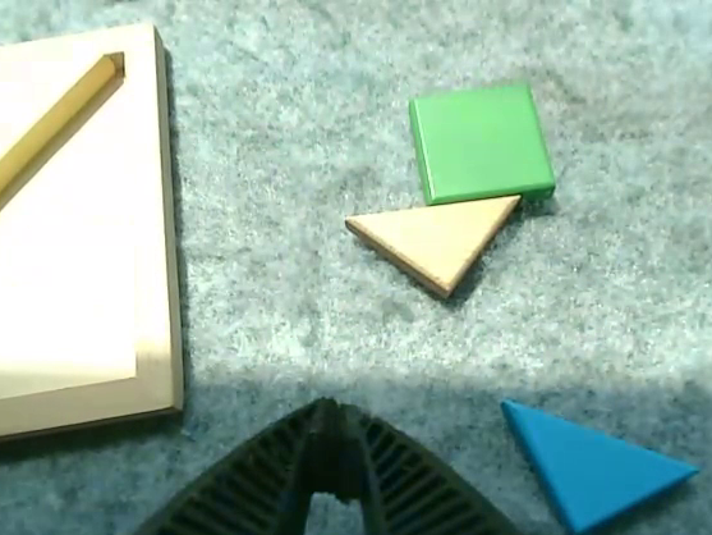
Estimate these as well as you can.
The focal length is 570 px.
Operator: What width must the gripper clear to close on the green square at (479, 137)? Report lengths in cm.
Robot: ~3.6 centimeters
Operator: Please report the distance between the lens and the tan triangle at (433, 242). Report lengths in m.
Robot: ~0.154 meters
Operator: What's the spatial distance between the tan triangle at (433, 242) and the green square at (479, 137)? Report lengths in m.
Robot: ~0.034 meters
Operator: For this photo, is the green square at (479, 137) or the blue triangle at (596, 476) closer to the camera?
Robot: The blue triangle
